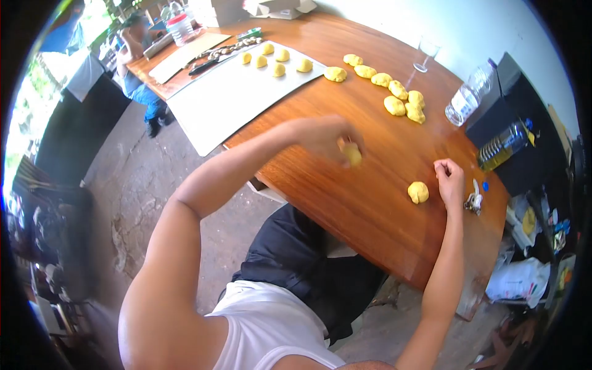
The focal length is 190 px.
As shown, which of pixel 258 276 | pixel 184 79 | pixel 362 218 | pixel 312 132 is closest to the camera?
pixel 312 132

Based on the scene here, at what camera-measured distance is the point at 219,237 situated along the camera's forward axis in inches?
43.22

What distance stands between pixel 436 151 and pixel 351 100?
0.27 meters

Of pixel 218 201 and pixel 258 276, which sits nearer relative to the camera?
pixel 218 201

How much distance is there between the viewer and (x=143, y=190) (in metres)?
1.26

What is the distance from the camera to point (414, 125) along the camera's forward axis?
432 millimetres

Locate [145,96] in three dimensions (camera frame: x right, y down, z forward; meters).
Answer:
(-1.230, -0.719, 1.068)

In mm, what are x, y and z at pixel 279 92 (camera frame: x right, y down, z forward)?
(-45, -246, 474)

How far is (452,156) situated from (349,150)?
347 mm

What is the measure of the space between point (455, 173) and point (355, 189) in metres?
0.24

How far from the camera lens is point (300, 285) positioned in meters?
0.45

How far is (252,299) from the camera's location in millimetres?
369

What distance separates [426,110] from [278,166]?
49.8 centimetres

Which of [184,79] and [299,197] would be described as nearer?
[299,197]

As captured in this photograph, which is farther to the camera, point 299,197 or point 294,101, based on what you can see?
point 294,101

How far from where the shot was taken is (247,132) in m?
0.43

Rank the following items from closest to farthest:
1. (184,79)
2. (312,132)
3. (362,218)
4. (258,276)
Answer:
(312,132) → (362,218) → (258,276) → (184,79)

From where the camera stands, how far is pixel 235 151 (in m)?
0.28

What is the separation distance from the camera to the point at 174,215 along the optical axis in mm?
226

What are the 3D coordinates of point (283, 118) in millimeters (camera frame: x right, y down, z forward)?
(-28, -157, 438)

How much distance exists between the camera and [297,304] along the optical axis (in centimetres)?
37.9

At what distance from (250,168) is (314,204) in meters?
0.15

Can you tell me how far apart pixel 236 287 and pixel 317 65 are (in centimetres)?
69.9
